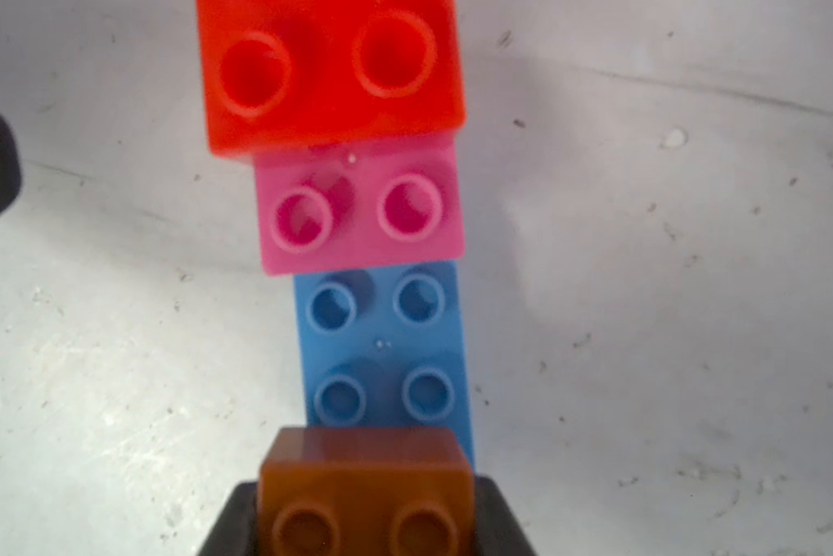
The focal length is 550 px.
Prompt: In the gripper's own frame, what's the up/down move from the current aim to the pink brick at (x=360, y=204)?
A. up: 0.05 m
B. down: 0.05 m
Response: A.

Prompt: Which way should you move, and how far in each direction, so you point directly at the orange-brown brick at (x=365, y=494)? No need to be exact.
Response: Right: 0.00 m, then up: 0.02 m

